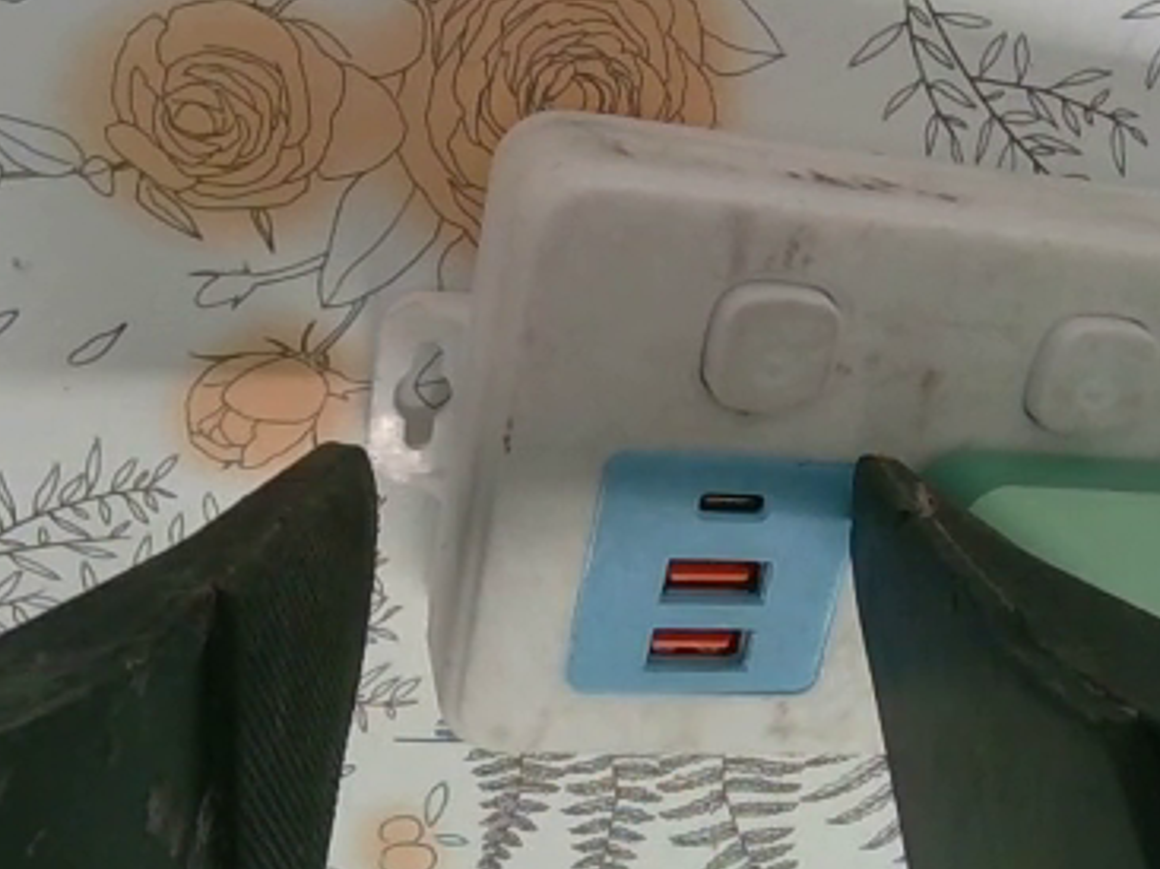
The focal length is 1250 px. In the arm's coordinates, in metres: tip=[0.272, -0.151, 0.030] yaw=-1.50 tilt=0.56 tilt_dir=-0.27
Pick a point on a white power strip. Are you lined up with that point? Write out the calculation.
White power strip: at (689, 293)
Going straight down, the gripper lands at: (606, 476)
Error right in the image ≈ 0.008 m
Error up in the image ≈ 0.025 m
Image right, in the arm's axes = (cos(yaw), sin(yaw)) = (cos(-1.50), sin(-1.50)) = (0.071, -0.997)
Image up, in the arm's axes = (-sin(yaw), cos(yaw)) = (0.997, 0.071)
Move = error right × image right + error up × image up = 0.008 × (0.071, -0.997) + 0.025 × (0.997, 0.071) = (0.025, -0.006) m
New position = tip + move = (0.272, -0.151) + (0.025, -0.006) = (0.297, -0.157) m
Distance to move = √(0.025² + (-0.006)²) = 0.026 m
Lined up (within 0.02 m)? 0.026 ≥ 0.02, so no
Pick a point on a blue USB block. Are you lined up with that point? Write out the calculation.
Blue USB block: at (717, 553)
Going straight down, the gripper lands at: (606, 476)
Error right in the image ≈ 0.013 m
Error up in the image ≈ -0.010 m
Image right, in the arm's axes = (cos(yaw), sin(yaw)) = (cos(-1.50), sin(-1.50)) = (0.071, -0.997)
Image up, in the arm's axes = (-sin(yaw), cos(yaw)) = (0.997, 0.071)
Move = error right × image right + error up × image up = 0.013 × (0.071, -0.997) + (-0.010) × (0.997, 0.071) = (-0.009, -0.014) m
New position = tip + move = (0.272, -0.151) + (-0.009, -0.014) = (0.263, -0.165) m
Distance to move = √((-0.009)² + (-0.014)²) = 0.017 m
Lined up (within 0.02 m)? 0.017 < 0.02, so yes
